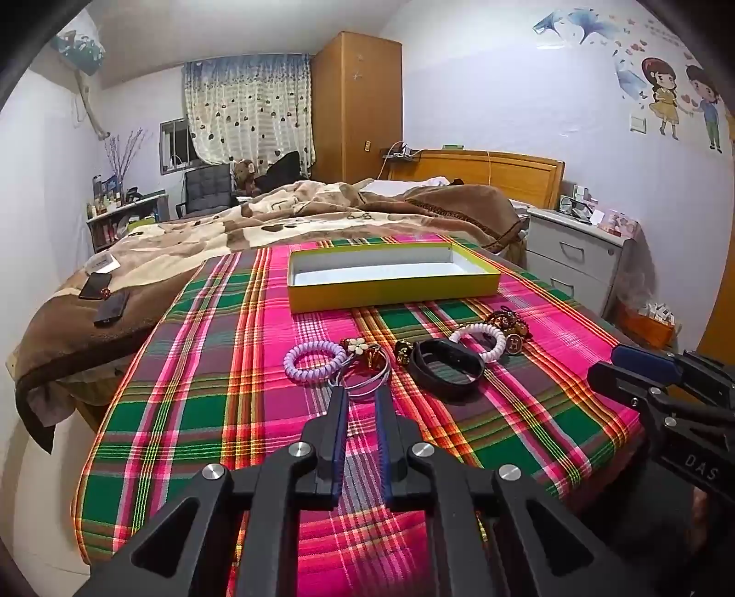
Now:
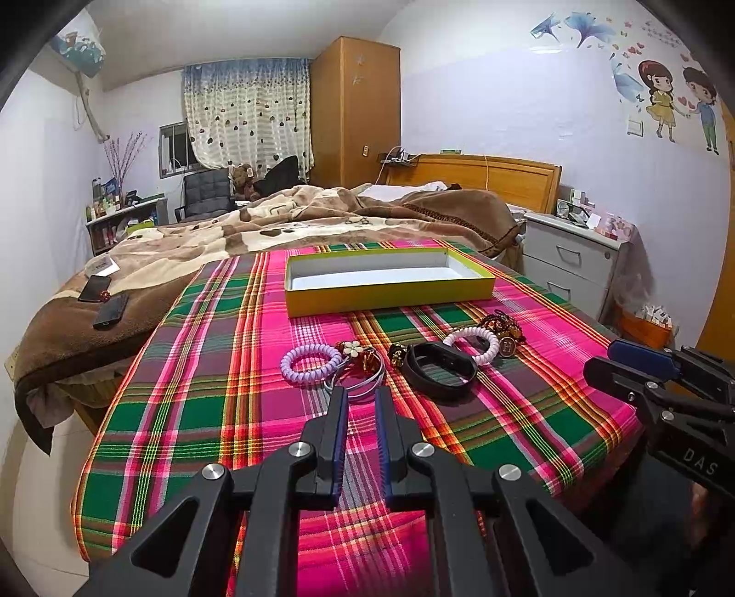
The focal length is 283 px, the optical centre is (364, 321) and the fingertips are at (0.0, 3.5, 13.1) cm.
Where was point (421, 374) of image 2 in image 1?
[428, 372]
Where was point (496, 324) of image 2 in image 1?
[502, 321]
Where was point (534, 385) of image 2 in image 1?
[540, 383]
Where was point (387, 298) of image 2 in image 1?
[391, 294]
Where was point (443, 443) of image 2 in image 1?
[450, 443]
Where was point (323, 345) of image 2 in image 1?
[327, 342]
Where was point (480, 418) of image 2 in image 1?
[488, 417]
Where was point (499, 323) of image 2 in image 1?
[505, 319]
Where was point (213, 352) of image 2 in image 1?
[215, 349]
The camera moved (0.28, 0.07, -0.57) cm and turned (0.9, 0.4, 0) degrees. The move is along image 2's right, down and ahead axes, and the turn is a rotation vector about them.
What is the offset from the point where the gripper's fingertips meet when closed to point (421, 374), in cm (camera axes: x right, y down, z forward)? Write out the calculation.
Same point in image 1: (428, 372)
Lens distortion: small
With the camera's turn undone = (428, 372) rotated by (-0.9, -0.4, 0) degrees = (426, 377)
Parallax in x = 426 - 421 = 5 px, too small to triangulate
Estimated depth ≈ 21.9 cm
Right of the camera ≈ 4.6 cm
Down from the camera ≈ 4.2 cm
From the fingertips = (right, down, depth) - fingertips = (4.6, 4.2, 21.9) - (0.0, 3.5, 13.1) = (4.6, 0.7, 8.8) cm
Is that point where the fingertips would close? no
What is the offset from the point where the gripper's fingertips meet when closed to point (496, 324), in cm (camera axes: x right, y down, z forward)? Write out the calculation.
Same point in image 1: (502, 321)
Lens distortion: small
With the camera's turn undone = (502, 321) rotated by (-0.9, -0.4, 0) degrees = (500, 325)
Parallax in x = 500 - 496 = 4 px, too small to triangulate
Estimated depth ≈ 27.5 cm
Right of the camera ≈ 13.9 cm
Down from the camera ≈ 0.4 cm
From the fingertips = (right, down, depth) - fingertips = (13.9, 0.4, 27.5) - (0.0, 3.5, 13.1) = (13.9, -3.1, 14.4) cm
Is that point where the fingertips would close? no
